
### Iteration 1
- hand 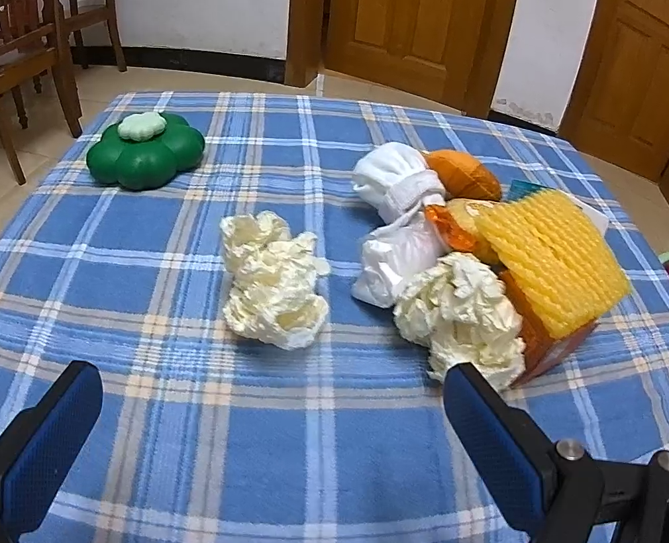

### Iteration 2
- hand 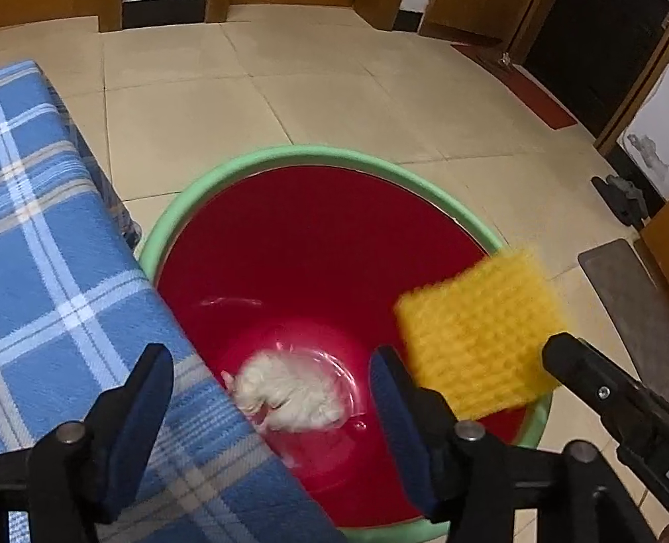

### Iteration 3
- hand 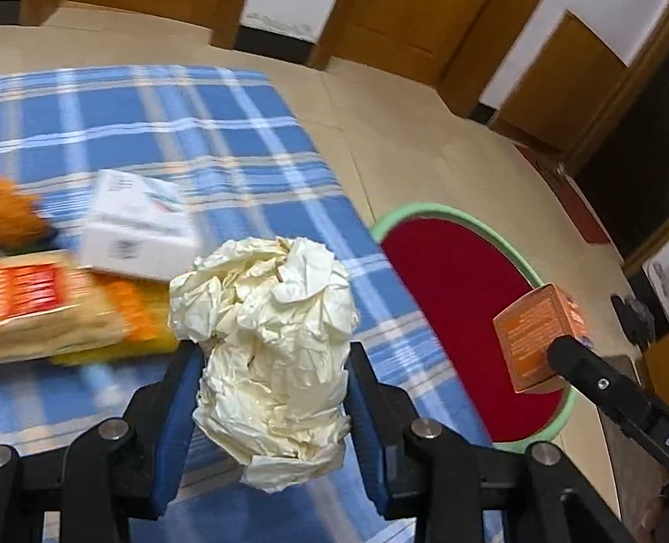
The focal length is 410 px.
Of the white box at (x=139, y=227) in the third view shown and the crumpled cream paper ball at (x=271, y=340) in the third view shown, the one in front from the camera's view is the crumpled cream paper ball.
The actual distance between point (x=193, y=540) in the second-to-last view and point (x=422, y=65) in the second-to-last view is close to 78 inches.
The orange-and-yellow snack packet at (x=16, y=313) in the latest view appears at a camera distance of 4 inches.
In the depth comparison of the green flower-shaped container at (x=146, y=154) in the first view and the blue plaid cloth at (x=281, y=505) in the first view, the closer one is the blue plaid cloth.
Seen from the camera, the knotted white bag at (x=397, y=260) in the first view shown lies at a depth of 8 inches.
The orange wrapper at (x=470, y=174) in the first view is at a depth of 10 inches.
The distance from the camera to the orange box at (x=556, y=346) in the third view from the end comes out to 7 inches.
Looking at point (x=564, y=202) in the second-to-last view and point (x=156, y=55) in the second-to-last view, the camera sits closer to point (x=156, y=55) in the second-to-last view.
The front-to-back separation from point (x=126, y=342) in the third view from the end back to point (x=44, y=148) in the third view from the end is 43 inches.
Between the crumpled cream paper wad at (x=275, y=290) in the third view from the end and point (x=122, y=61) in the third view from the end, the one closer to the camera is the crumpled cream paper wad at (x=275, y=290) in the third view from the end.
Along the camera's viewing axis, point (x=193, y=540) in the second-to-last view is 4 inches out.
